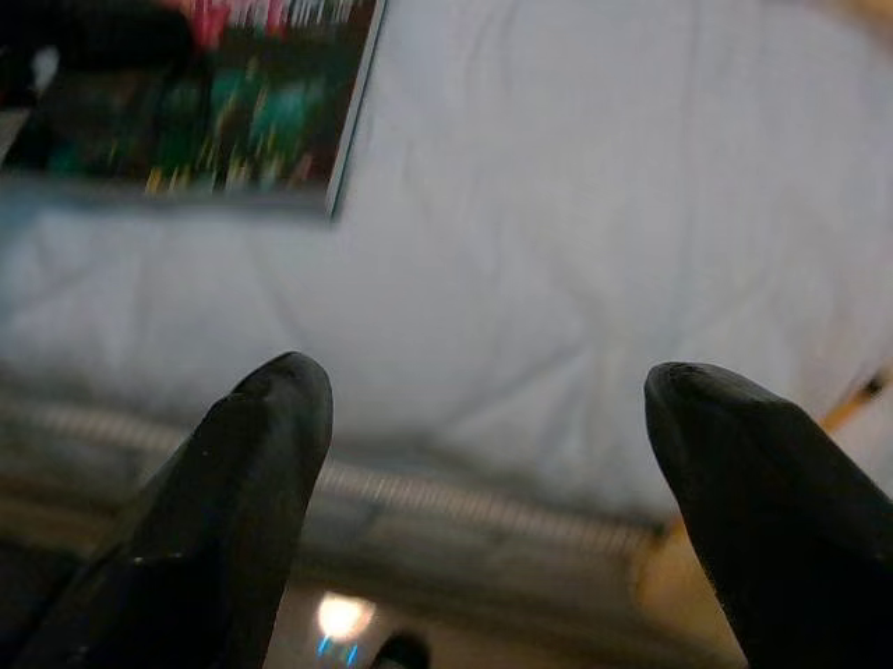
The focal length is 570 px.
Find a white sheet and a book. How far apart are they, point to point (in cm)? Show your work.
White sheet: pixel (603, 188), depth ≈ 25.4 cm
Book: pixel (249, 121), depth ≈ 24.6 cm
Gap across the image ≈ 15.9 cm
Depth gap = 25.4 - 24.6 = 0.8 cm
Total distance = √(gap across the image² + depth gap²) = √(15.9² + 0.8²) = 15.9 cm
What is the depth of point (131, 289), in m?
0.241
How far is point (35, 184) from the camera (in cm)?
24.7
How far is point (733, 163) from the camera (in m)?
0.261
